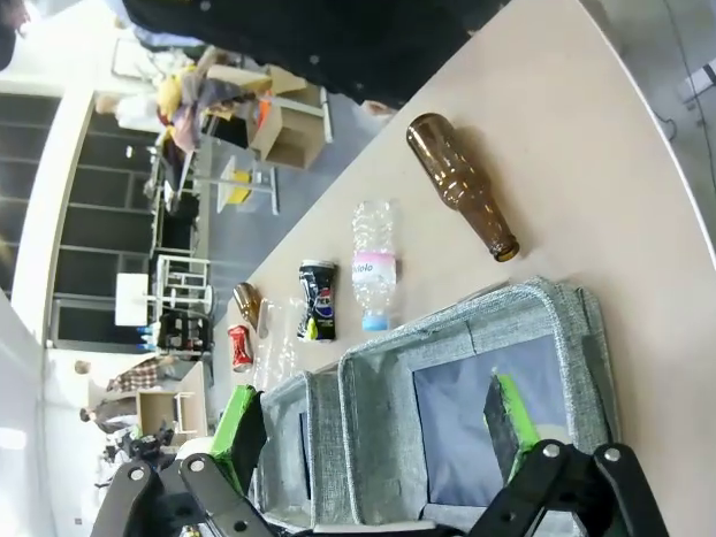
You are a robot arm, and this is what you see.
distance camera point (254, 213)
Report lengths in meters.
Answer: 3.832 m
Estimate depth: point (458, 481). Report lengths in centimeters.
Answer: 39.7 cm
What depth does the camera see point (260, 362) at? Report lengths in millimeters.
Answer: 955 mm
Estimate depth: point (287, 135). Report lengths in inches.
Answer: 108.2 in
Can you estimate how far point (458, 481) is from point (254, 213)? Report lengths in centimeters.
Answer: 367.7 cm
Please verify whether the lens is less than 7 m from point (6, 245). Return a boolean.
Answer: true
